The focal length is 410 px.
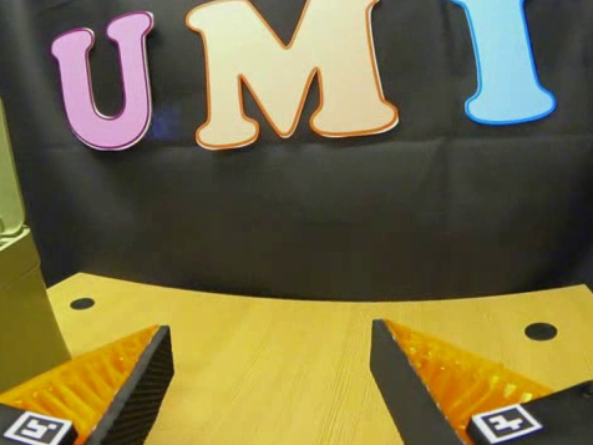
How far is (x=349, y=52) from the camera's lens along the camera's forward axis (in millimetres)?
634

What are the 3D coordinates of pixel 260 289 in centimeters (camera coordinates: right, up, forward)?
(-6.8, -15.1, 80.0)

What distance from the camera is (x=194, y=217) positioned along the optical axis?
2.563 feet

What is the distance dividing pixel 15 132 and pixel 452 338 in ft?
3.52

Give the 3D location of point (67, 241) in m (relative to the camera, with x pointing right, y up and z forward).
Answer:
(-0.544, -0.062, 0.876)

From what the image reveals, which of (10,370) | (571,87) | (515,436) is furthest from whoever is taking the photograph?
(571,87)

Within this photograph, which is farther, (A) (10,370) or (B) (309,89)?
(B) (309,89)

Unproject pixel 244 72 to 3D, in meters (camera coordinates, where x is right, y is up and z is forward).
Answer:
(-0.089, 0.300, 0.679)

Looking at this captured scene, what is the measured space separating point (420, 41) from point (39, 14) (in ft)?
2.84

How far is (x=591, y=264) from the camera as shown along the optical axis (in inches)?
26.06

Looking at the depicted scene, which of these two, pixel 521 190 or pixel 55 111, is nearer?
pixel 521 190

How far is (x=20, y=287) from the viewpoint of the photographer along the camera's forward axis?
1.100 feet

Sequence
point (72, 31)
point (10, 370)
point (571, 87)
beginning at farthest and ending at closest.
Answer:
point (72, 31)
point (571, 87)
point (10, 370)

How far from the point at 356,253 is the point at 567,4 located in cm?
66.6

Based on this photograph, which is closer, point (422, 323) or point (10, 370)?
point (10, 370)

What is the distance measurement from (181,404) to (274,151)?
49.1 centimetres

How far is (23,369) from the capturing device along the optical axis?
12.52 inches

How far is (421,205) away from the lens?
2.249ft

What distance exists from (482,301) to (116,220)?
2.499 feet

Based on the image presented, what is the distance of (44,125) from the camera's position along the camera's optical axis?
799 millimetres

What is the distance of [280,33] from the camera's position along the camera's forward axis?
64.7 centimetres

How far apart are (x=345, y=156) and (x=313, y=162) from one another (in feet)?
0.19

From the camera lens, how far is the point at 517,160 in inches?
24.75
